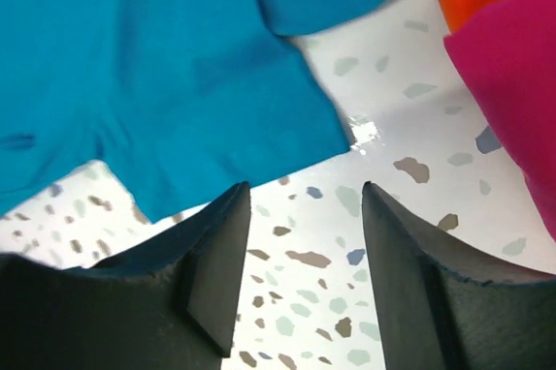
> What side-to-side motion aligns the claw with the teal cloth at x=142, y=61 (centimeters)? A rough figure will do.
left 10
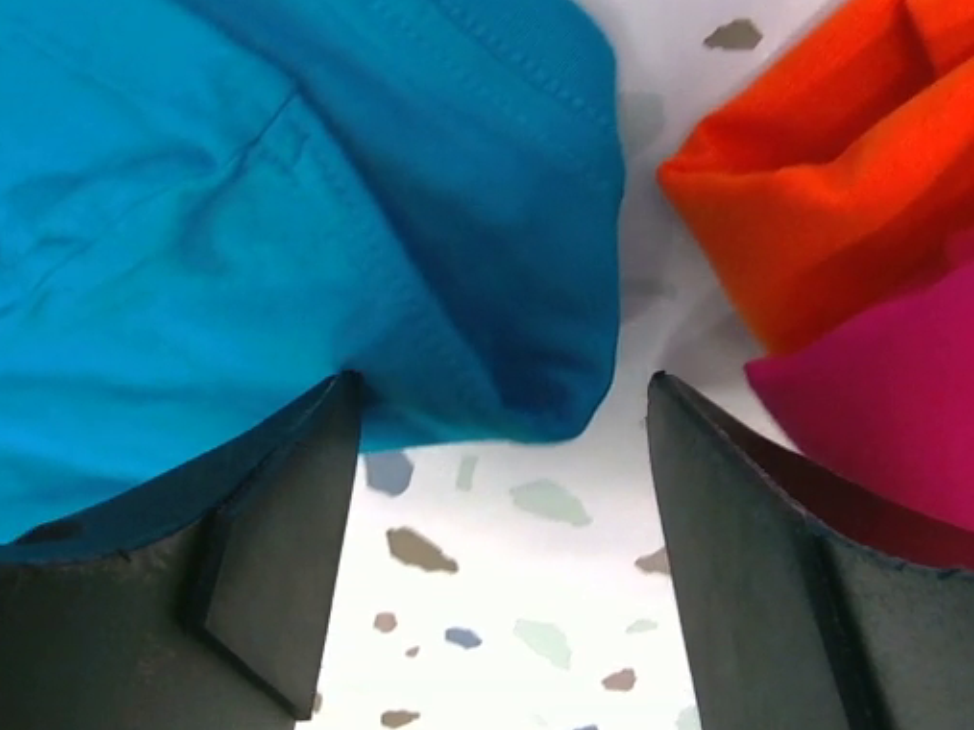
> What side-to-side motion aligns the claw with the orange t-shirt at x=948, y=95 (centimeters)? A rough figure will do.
right 6
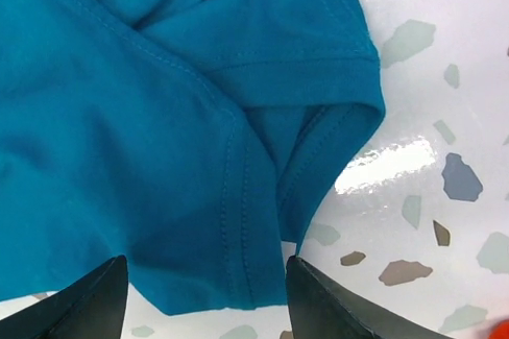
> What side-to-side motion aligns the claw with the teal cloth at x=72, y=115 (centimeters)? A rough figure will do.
left 5
